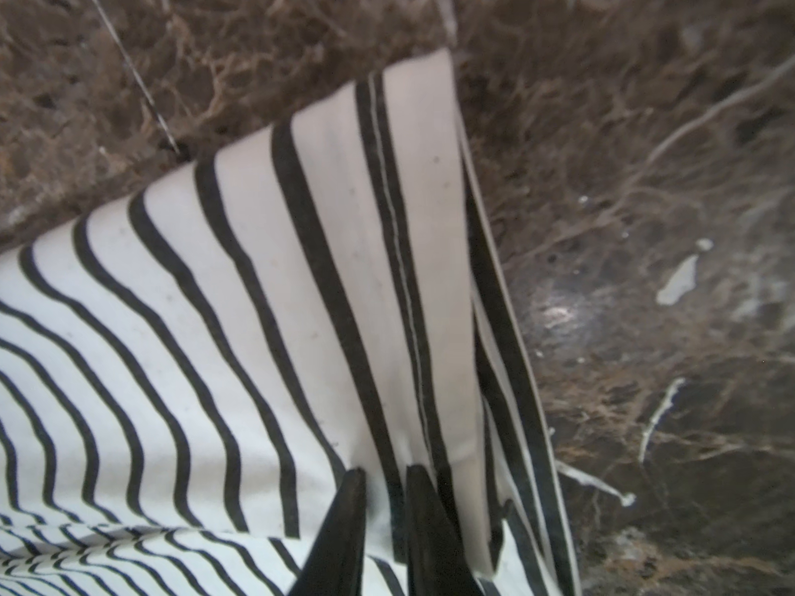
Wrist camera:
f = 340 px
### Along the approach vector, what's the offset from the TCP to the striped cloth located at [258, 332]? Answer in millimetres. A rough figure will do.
About 9 millimeters, forward only.

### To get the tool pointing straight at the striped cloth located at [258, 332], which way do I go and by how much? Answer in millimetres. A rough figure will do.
The move is 32 millimeters left and 43 millimeters up.

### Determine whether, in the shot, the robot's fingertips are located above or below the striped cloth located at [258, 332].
The robot's fingertips appear below the striped cloth located at [258, 332] in the shot.

